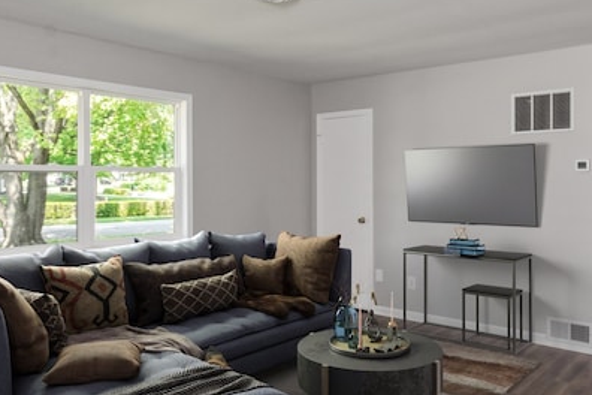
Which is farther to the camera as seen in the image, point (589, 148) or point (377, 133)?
point (377, 133)

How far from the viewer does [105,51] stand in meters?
4.51

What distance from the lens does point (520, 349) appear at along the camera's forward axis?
4.64m

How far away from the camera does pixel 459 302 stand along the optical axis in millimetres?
5348

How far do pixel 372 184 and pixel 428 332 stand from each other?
1.62 metres

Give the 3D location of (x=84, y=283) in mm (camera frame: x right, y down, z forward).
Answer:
(-1240, 503, 3366)

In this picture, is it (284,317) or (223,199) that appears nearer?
(284,317)

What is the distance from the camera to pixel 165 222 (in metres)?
5.05

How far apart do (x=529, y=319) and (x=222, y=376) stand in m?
3.23

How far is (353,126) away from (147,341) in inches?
145

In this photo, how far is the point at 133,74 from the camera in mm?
4717

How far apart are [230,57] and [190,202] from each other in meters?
1.34

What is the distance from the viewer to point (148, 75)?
4.82 metres

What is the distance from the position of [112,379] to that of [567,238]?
3.76 m

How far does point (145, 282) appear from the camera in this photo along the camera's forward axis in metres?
3.72

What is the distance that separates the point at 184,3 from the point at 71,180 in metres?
1.74

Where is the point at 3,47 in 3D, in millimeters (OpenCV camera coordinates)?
(-1998, -1028, 3917)

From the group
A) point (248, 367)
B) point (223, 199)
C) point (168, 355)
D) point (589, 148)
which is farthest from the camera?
point (223, 199)

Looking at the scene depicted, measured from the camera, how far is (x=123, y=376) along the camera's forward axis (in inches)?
100

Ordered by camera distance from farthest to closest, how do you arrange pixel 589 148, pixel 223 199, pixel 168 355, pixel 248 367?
pixel 223 199 → pixel 589 148 → pixel 248 367 → pixel 168 355

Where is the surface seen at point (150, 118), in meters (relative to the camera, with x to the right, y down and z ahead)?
(-1.26, -0.68, 4.95)

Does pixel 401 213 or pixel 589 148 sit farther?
pixel 401 213

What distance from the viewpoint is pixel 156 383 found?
247 centimetres
